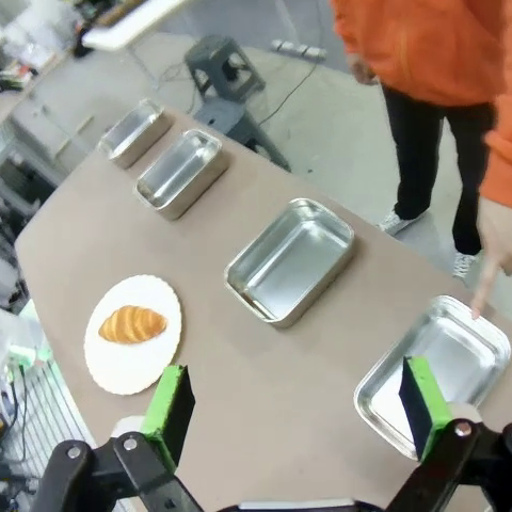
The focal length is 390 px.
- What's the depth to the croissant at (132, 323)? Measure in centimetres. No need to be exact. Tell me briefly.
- The depth of the croissant at (132, 323) is 61 cm.
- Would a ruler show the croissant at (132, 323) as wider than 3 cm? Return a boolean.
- true
